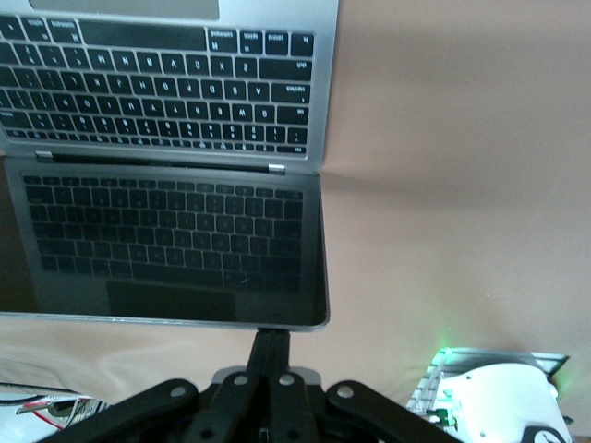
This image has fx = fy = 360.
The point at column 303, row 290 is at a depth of 20 cm.
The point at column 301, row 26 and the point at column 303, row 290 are 19 cm apart.
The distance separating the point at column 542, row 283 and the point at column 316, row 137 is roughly 34 cm.
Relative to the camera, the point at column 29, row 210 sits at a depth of 27 cm.
